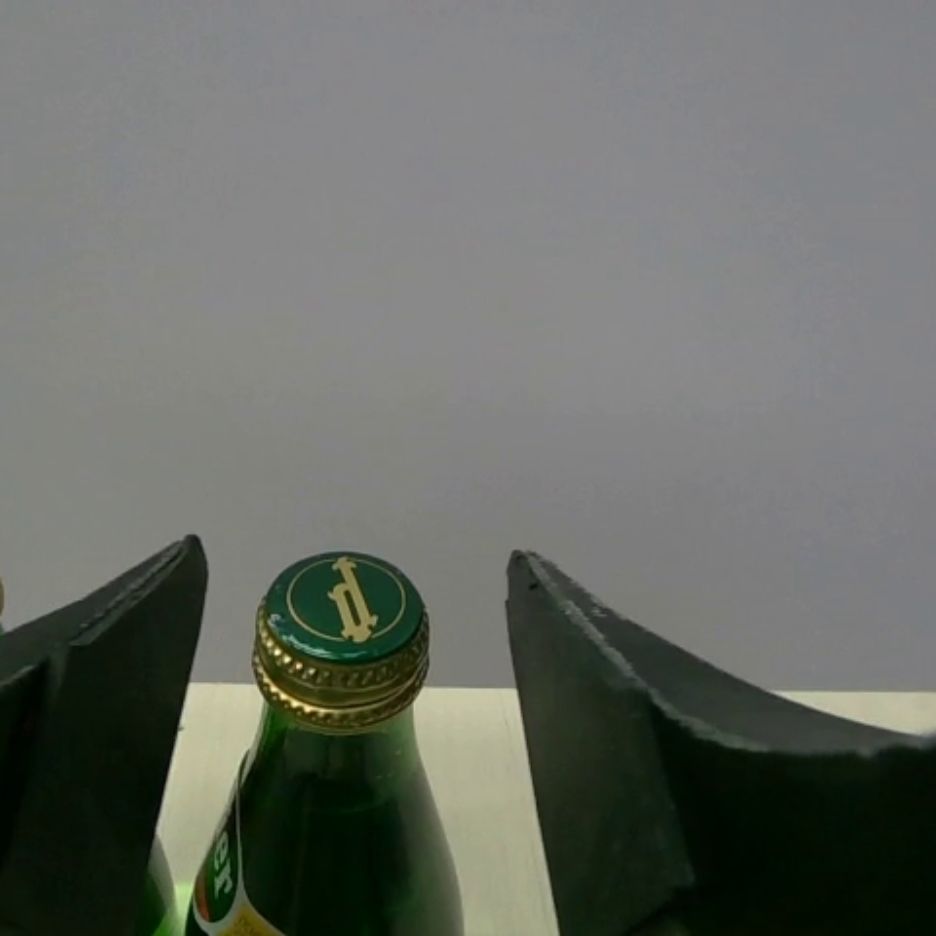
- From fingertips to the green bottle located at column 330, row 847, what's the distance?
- 5.0 cm
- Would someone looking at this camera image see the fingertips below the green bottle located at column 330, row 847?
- no
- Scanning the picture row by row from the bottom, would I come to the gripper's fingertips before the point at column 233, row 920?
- no
